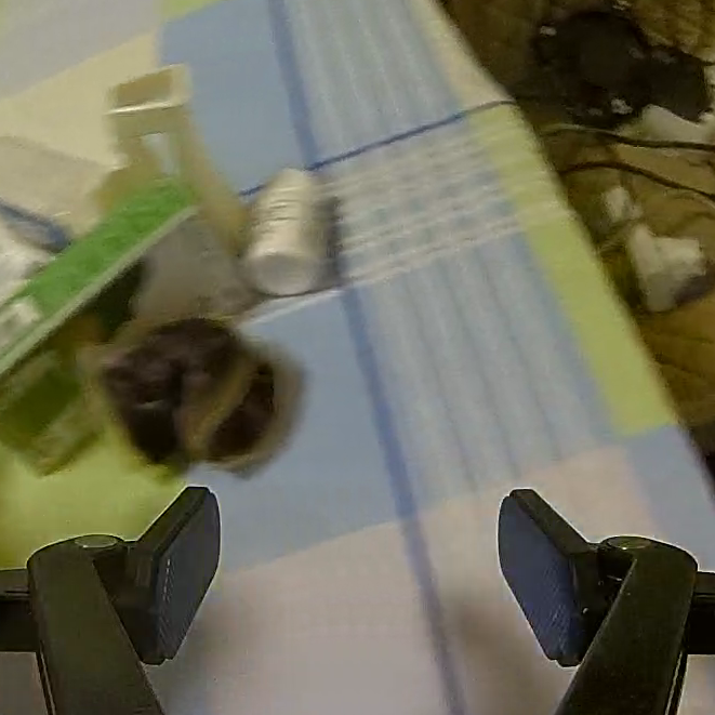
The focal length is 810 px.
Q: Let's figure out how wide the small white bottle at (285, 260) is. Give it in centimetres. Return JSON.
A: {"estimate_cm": 3.2}
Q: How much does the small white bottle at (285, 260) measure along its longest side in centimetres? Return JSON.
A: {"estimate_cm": 5.4}
